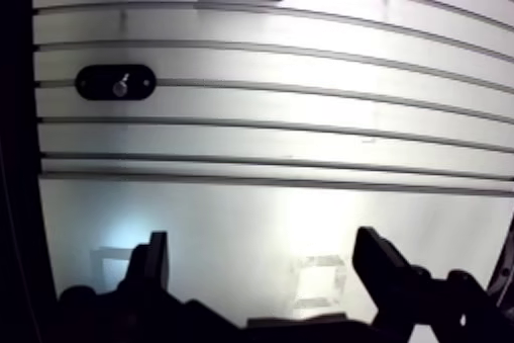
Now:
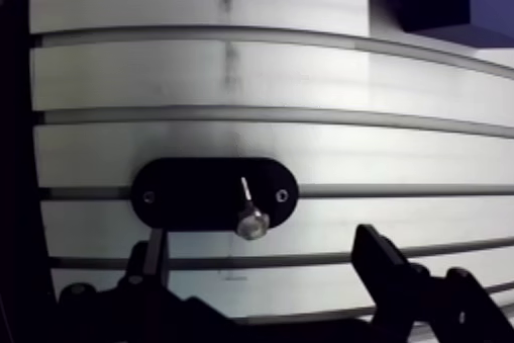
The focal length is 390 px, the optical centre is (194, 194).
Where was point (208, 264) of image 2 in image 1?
[114, 120]
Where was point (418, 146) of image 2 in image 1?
[232, 58]
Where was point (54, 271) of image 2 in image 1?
[39, 125]
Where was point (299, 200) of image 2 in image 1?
[156, 86]
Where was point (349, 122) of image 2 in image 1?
[188, 46]
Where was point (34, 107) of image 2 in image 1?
[34, 43]
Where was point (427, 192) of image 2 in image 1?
[244, 86]
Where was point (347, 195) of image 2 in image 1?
[188, 85]
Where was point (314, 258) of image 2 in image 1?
[172, 120]
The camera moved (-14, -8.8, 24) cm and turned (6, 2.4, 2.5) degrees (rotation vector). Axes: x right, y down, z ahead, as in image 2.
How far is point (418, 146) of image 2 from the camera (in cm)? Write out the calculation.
In image 1: (232, 58)
Lens distortion: too large to triangulate
Estimated depth: about 24.3 cm
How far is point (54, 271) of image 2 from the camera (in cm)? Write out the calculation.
In image 1: (39, 125)
Lens distortion: too large to triangulate
Estimated depth: about 25.9 cm
